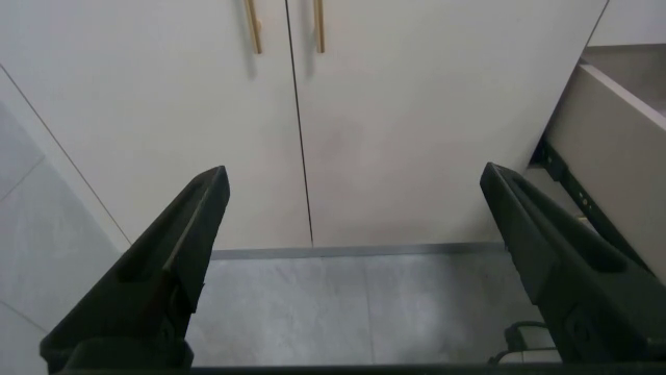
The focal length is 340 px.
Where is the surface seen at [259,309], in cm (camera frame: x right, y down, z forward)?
(-15.4, 25.6, 73.2)

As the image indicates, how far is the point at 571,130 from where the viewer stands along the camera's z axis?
0.525 meters

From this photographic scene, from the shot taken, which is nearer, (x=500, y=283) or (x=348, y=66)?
(x=348, y=66)

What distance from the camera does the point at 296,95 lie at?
1.550 feet

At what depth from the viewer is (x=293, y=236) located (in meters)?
0.688

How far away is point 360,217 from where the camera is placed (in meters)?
0.658

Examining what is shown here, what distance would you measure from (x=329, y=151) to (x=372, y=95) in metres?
0.114

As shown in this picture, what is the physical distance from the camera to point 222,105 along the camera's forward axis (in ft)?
1.577

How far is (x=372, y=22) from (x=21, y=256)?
0.611m

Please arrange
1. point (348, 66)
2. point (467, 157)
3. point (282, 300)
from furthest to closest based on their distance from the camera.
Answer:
point (282, 300) → point (467, 157) → point (348, 66)

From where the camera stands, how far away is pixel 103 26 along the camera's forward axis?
404mm

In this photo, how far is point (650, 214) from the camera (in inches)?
16.47

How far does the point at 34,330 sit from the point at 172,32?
506 millimetres

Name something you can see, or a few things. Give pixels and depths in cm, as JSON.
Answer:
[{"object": "grey floor", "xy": [354, 302], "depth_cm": 74.1}]

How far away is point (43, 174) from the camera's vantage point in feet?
1.817

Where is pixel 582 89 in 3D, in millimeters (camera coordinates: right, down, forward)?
(369, -150, 489)

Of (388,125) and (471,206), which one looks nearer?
(388,125)

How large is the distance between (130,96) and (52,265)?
330 mm
